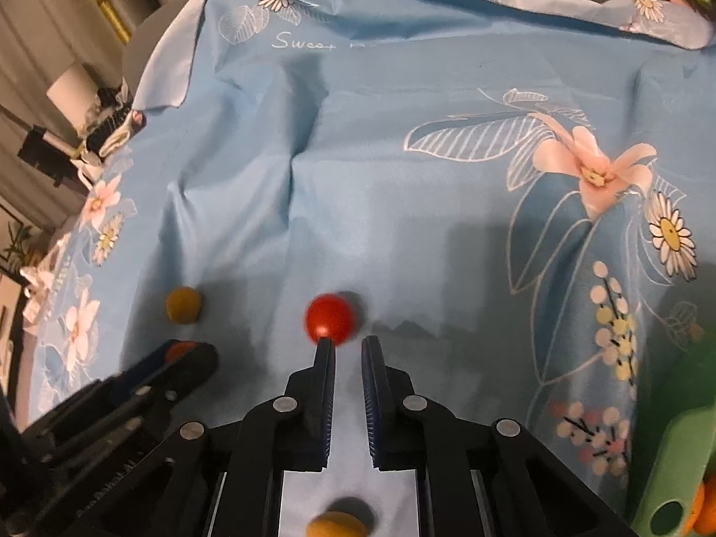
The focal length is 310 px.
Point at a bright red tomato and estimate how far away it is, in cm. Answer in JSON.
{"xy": [328, 315], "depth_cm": 14.9}
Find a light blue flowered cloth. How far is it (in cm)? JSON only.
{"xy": [520, 192], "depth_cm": 15.4}
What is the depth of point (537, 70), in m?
0.22
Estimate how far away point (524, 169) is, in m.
0.15
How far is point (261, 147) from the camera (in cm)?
20.9
